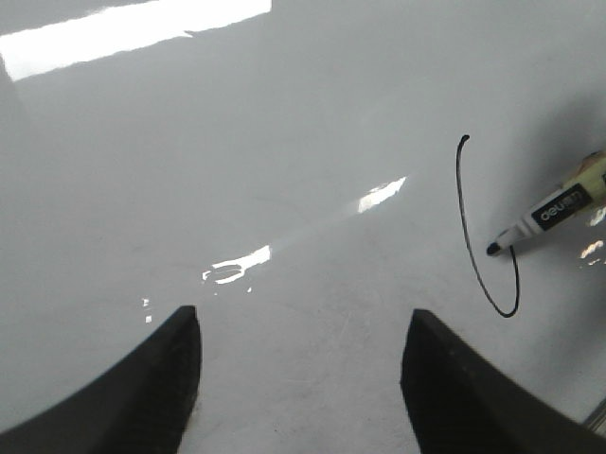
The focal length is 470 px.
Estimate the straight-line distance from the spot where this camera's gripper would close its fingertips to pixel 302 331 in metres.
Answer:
0.095

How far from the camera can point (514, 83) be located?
28.0cm

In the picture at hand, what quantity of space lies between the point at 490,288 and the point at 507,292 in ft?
0.041

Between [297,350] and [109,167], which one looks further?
[297,350]

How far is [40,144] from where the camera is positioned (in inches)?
6.88

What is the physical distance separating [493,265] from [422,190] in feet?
0.198

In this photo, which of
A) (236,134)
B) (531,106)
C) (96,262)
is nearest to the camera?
(96,262)

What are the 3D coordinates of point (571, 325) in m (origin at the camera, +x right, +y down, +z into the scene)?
(0.158, 0.069, 0.278)

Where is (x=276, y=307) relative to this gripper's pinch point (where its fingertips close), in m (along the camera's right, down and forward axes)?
(-0.012, 0.011, 0.088)

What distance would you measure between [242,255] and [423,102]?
0.129m

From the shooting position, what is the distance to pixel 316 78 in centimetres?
22.7

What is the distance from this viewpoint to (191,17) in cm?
20.6

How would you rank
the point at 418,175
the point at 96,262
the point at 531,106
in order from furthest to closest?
the point at 531,106 > the point at 418,175 > the point at 96,262

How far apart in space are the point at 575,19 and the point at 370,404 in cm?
27.5

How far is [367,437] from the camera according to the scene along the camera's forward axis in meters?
0.217

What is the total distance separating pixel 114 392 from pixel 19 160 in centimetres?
13.0

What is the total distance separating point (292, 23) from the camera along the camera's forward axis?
0.736 feet

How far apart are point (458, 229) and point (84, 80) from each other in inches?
7.55

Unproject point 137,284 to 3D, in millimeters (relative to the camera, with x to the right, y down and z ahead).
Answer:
(-65, 30, 183)

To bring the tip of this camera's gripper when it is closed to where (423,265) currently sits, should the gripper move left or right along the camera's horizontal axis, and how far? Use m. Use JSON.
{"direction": "right", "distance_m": 0.062}

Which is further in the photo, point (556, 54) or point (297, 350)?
point (556, 54)

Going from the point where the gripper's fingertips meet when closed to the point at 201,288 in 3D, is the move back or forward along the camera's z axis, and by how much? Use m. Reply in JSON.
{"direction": "forward", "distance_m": 0.076}

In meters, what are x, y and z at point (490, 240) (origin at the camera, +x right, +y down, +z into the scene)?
(0.103, 0.018, 0.259)

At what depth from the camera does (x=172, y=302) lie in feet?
0.616

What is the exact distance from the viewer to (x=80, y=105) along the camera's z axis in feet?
0.597

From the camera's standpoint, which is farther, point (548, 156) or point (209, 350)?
point (548, 156)

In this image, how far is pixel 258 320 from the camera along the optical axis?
201mm
